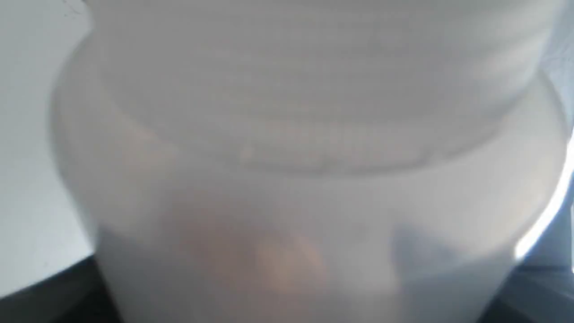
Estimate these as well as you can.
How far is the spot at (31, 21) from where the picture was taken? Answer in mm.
292mm
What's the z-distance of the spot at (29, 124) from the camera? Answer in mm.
284mm
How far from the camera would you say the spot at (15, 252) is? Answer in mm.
267mm
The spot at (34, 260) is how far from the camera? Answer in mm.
278mm
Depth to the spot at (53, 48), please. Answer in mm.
308mm
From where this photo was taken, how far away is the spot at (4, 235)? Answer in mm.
261mm
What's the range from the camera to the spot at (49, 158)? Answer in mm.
296mm
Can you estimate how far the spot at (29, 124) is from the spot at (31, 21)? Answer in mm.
76mm
